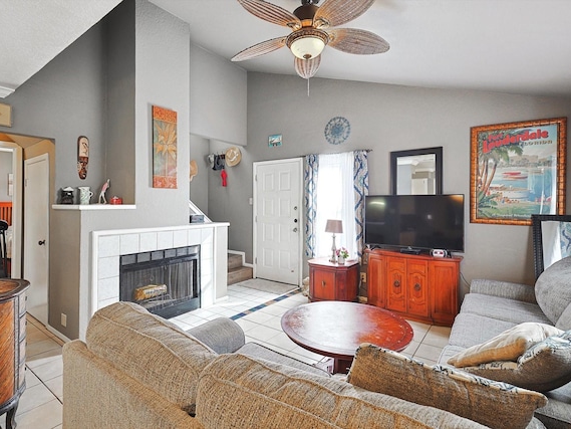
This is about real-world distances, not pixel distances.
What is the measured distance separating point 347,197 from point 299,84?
6.57 ft

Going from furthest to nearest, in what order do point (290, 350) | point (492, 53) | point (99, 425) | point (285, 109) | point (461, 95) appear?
1. point (285, 109)
2. point (461, 95)
3. point (290, 350)
4. point (492, 53)
5. point (99, 425)

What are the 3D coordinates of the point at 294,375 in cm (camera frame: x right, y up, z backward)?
(2, -43, -84)

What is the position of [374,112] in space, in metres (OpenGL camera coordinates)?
(1.21, 1.39, -4.34)

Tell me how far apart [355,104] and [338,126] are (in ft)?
1.20

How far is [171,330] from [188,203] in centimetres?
304

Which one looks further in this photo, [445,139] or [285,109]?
[285,109]

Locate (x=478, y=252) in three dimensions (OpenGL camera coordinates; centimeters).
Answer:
(220, -44, -372)

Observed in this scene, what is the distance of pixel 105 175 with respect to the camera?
3.62 m

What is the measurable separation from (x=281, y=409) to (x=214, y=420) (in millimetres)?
199

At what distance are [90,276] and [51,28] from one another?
2115 millimetres

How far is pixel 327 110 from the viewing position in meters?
4.77

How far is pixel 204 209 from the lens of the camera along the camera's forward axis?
6.52 m

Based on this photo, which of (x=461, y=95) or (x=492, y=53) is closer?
(x=492, y=53)

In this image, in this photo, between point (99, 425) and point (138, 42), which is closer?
point (99, 425)

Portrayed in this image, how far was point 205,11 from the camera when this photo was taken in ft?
11.4

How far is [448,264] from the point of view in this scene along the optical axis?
3566mm

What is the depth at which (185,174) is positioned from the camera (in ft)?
12.9

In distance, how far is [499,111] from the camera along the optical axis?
354cm

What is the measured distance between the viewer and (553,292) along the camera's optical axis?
249cm

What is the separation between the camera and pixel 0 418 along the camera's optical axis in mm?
1959

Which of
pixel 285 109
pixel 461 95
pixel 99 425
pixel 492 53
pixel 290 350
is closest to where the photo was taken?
pixel 99 425

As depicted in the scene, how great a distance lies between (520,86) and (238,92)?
12.9ft
